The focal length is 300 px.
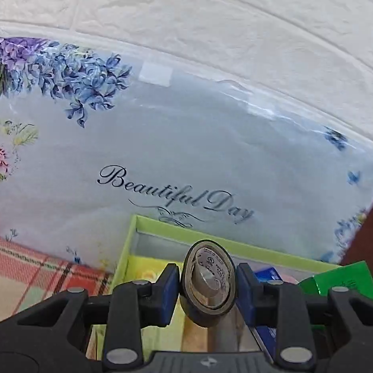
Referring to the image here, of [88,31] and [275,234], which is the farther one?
[275,234]

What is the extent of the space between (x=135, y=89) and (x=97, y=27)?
0.082m

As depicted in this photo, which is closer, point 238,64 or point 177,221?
point 238,64

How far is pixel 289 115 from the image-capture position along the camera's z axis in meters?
0.281

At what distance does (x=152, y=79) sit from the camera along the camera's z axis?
0.262 m

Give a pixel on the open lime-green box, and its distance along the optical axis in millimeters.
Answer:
(149, 225), 327 millimeters

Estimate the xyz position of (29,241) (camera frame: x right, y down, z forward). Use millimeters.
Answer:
(-212, 72, 351)

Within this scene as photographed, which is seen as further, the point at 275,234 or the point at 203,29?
the point at 275,234

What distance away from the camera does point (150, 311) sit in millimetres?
95

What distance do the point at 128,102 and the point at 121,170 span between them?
0.070 metres

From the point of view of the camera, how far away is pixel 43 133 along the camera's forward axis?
0.281 meters

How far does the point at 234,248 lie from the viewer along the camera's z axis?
33.3 centimetres

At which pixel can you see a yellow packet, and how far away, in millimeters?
(143, 267), 280 millimeters

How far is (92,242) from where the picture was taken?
0.347m

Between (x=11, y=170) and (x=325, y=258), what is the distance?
1.340ft

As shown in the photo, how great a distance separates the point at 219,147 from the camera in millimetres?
291

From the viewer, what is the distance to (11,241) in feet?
1.146

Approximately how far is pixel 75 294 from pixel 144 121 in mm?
213

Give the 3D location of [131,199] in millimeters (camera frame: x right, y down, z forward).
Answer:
(-60, 14, 318)
